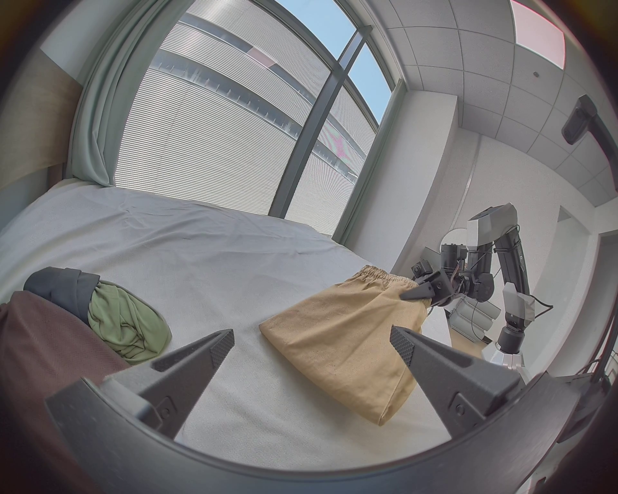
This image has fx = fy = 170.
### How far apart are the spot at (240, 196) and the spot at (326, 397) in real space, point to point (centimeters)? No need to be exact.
137 centimeters or so.

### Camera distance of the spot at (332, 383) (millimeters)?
Its depth is about 161 millimeters.

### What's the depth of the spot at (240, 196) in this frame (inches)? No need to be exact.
About 50 inches from the camera.

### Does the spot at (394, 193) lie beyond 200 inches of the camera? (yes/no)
No.

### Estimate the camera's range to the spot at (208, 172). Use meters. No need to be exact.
Maybe 0.98 meters.

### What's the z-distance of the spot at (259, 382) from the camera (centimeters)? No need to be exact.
Depth: 20 centimeters.

